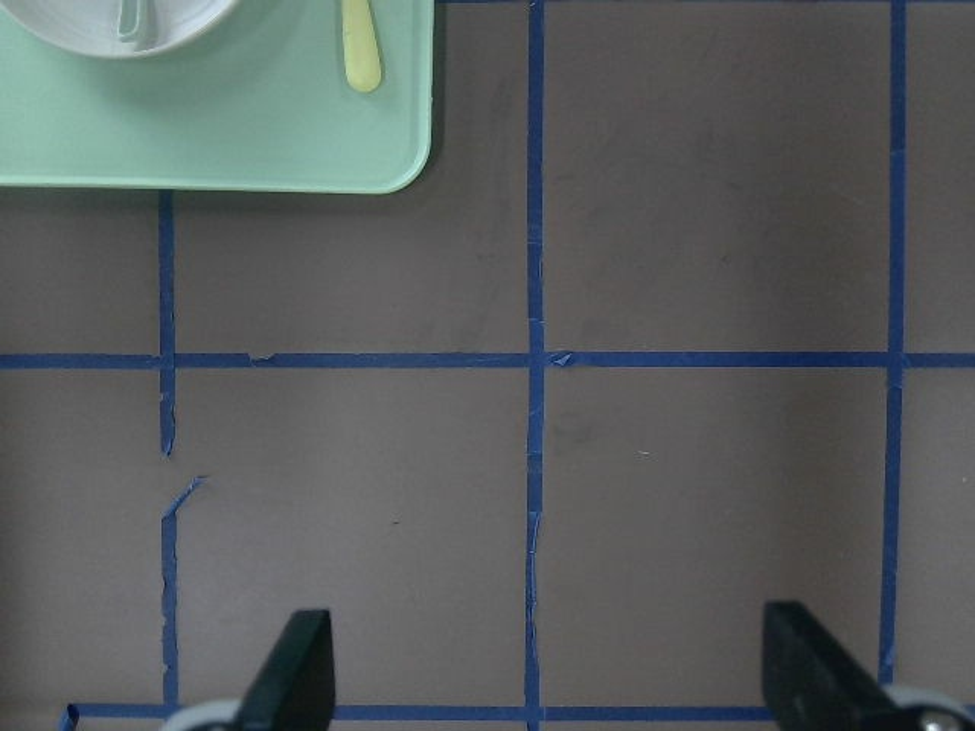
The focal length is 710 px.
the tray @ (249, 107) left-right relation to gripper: left
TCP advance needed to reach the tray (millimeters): 320
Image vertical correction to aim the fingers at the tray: up
